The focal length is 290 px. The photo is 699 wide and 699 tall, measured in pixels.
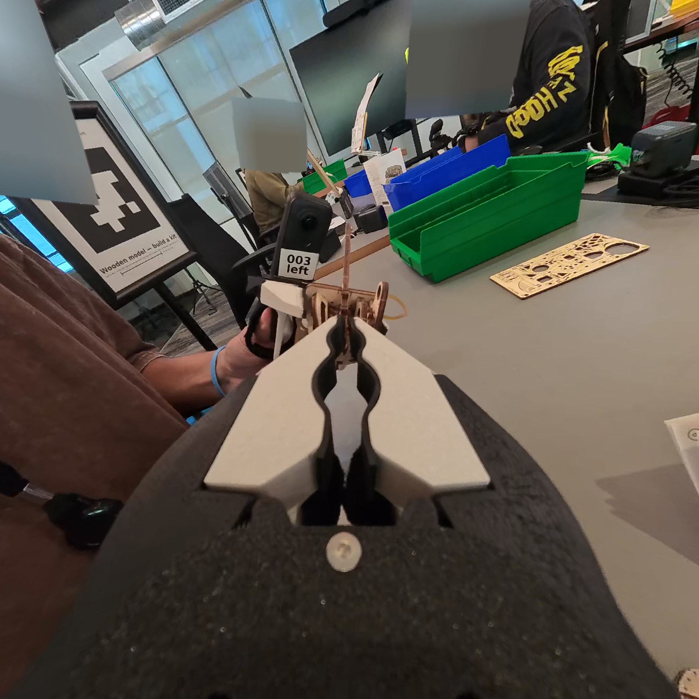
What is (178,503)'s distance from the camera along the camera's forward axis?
60mm

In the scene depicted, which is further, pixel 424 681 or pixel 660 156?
pixel 660 156

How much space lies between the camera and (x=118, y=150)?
1.859 ft

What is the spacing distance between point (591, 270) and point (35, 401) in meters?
0.583

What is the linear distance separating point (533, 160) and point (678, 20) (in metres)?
2.586

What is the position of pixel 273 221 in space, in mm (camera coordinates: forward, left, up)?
(1985, 516, 864)

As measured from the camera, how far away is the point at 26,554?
16.7 centimetres

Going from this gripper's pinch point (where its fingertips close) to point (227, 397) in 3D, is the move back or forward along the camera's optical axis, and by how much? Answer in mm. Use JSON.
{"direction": "back", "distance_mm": 65}

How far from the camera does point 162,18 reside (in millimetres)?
3023

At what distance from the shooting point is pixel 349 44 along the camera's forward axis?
2.939 metres

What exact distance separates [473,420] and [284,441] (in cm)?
5.0

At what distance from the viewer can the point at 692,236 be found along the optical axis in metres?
0.367

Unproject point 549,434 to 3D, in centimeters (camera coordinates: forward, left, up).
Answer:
(24.9, -17.0, -7.2)

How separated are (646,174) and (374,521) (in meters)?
0.657

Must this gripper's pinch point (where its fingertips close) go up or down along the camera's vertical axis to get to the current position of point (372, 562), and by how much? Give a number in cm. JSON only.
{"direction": "down", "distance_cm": 5.0}

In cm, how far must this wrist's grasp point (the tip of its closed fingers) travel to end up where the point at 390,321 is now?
35.4

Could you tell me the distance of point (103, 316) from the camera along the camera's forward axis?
1.197 feet

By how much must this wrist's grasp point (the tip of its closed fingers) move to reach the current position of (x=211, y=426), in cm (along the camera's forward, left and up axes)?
(-7.5, 3.6, -3.6)

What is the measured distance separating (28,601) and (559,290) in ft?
1.804

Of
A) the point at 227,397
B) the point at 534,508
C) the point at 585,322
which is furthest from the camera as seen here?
the point at 585,322

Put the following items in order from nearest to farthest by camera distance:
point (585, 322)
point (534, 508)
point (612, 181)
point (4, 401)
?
point (534, 508), point (4, 401), point (585, 322), point (612, 181)

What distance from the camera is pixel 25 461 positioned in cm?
18.5

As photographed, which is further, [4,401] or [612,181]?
[612,181]

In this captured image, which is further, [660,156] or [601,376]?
[660,156]

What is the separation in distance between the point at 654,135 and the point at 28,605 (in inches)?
32.64

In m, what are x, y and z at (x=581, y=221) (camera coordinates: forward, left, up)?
(0.503, -0.398, 0.220)

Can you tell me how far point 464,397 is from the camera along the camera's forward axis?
0.285ft
